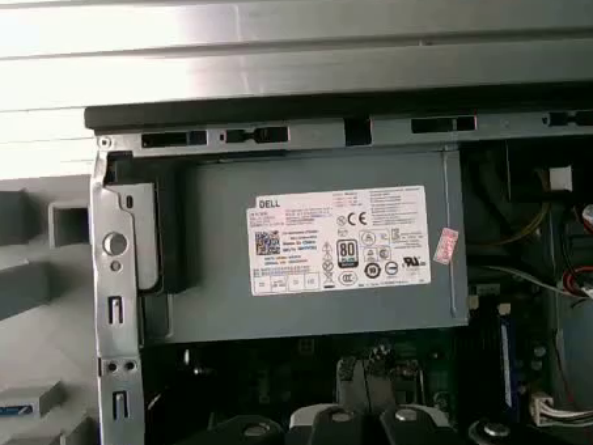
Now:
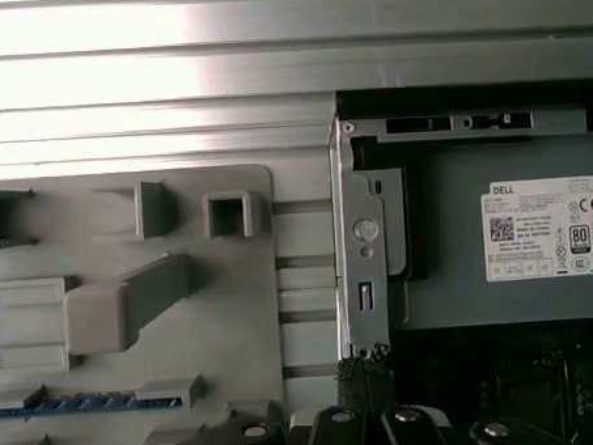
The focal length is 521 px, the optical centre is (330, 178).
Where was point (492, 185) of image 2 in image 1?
[258, 198]
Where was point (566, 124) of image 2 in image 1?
[324, 138]
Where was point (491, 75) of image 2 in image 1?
[355, 82]
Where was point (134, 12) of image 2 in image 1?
out of view
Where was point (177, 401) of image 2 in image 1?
[27, 408]
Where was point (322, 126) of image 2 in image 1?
hidden
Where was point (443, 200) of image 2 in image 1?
[207, 214]
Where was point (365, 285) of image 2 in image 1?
[115, 299]
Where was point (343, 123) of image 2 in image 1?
[99, 138]
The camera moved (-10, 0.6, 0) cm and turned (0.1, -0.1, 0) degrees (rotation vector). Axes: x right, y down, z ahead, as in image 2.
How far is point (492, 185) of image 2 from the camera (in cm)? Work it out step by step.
Same point in image 1: (258, 198)
Lens distortion: small
Without the rotation = (258, 198) rotated by (-0.1, 0.1, 0) degrees = (259, 199)
Parallax in x = 259 - 492 = -233 px
Pixels from centre = 259 - 330 = -71 px
Depth = (focal length * move right - pixels from centre * move ahead) / parallax = (521 * (-10) - (-71) * 0) / (-233) = (-5210 - 0) / (-233) = -5210 / (-233) = 22.4 cm
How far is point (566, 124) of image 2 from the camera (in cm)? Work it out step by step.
Same point in image 1: (324, 138)
Lens distortion: small
Without the rotation = (324, 138) rotated by (-0.1, 0.1, 0) degrees = (325, 139)
Parallax in x = 325 - 566 = -241 px
Pixels from centre = 325 - 330 = -5 px
Depth = (focal length * move right - pixels from centre * move ahead) / parallax = (521 * (-10) - (-5) * 0) / (-241) = (-5210 - 0) / (-241) = -5210 / (-241) = 21.6 cm
